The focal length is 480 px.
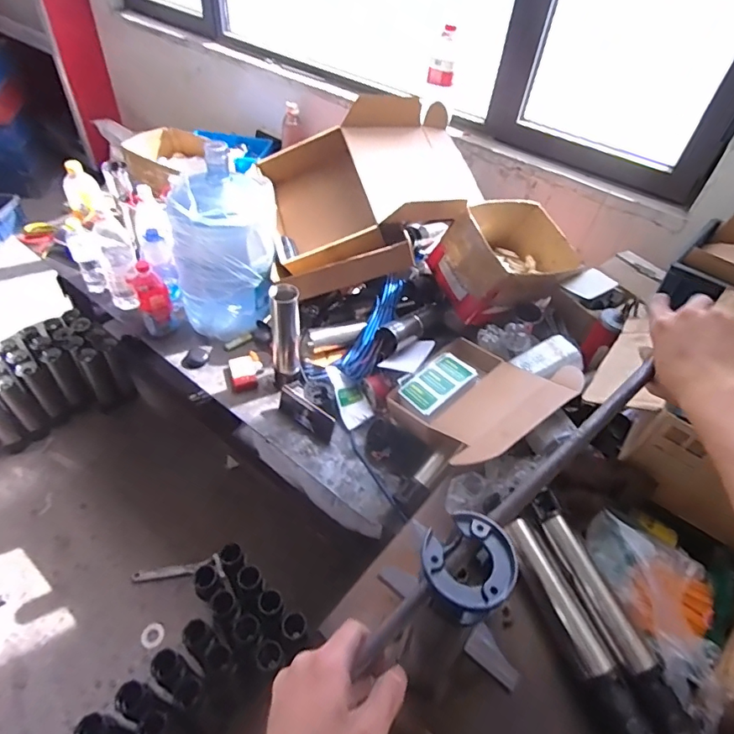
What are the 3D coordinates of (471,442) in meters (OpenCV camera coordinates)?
(0.199, 0.138, 0.926)

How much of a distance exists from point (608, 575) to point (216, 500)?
1298mm

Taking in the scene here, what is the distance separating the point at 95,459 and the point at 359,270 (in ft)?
4.03

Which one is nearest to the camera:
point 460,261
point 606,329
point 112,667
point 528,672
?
point 528,672

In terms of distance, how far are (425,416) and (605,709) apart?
56.2 cm

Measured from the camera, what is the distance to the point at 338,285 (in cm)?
126.9

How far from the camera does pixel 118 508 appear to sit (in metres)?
1.68

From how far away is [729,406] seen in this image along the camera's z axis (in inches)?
15.34

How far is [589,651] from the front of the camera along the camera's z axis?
74.5 cm

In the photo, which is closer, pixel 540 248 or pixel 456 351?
pixel 456 351

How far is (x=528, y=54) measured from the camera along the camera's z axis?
1411 millimetres

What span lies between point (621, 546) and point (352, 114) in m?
1.25

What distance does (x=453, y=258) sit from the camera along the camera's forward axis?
1.23 meters

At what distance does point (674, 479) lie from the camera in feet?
2.92

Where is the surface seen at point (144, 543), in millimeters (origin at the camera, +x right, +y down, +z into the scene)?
(-731, 570, 1633)

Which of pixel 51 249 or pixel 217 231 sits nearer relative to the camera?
pixel 217 231

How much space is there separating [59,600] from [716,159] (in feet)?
7.37

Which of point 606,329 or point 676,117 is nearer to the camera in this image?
point 606,329

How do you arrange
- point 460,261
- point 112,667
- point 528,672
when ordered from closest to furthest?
point 528,672
point 460,261
point 112,667

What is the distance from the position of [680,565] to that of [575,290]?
27.97 inches

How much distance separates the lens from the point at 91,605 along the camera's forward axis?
4.913ft

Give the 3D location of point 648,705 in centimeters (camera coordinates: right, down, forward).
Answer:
(40.4, 47.9, 72.2)

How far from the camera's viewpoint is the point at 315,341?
1.27m
